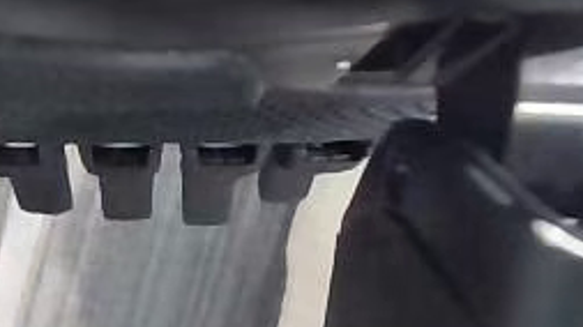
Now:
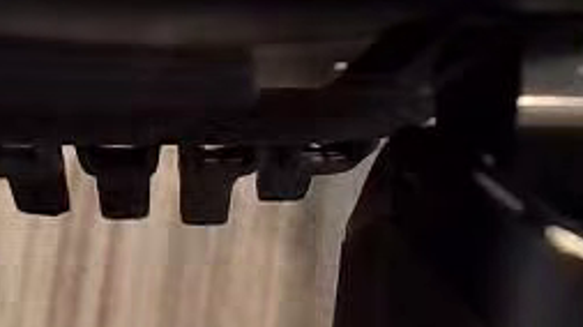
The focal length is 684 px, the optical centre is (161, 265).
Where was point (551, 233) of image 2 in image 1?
on the gripper
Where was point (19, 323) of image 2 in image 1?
out of view
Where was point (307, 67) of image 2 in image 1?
on the gripper
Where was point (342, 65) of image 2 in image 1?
on the gripper
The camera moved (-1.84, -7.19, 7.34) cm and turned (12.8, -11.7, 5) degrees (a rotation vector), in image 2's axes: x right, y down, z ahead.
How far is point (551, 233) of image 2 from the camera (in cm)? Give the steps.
Match in image 1: it moves with the camera, so can't triangulate
Depth by eye ≈ 4.7 cm
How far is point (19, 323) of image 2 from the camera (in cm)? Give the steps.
Match in image 1: out of view, so can't triangulate
Depth by eye ≈ 56.6 cm
